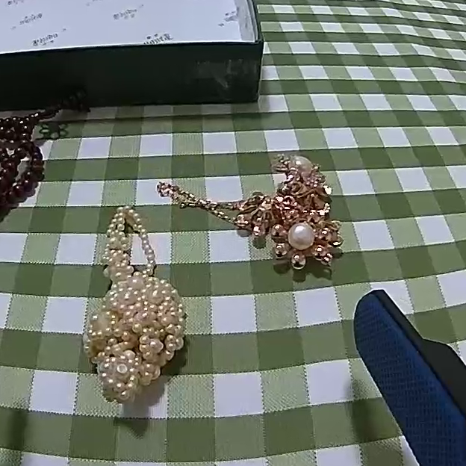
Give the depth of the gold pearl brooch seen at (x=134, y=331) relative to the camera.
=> 5.1 inches.
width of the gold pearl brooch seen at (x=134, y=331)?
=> 1.0 inches.
